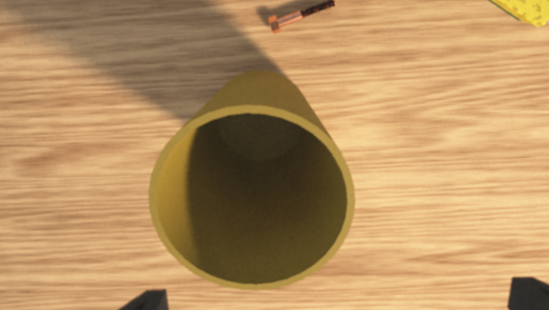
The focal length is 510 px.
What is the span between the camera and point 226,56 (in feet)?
0.911

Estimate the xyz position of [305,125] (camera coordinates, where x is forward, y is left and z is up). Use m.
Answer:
(0.182, -0.011, 0.010)

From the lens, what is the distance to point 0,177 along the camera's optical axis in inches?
12.07

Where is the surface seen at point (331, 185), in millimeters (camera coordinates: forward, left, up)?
(220, -25, -13)

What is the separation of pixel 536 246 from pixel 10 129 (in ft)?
1.072

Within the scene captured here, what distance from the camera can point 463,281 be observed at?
1.093ft

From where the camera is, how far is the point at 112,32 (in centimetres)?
27.3

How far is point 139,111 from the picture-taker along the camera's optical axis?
290mm

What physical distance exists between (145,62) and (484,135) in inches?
7.75

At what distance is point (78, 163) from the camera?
0.993ft

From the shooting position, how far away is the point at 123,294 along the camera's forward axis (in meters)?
0.339

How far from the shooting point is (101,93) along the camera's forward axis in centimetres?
28.6

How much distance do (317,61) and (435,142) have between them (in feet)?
0.277
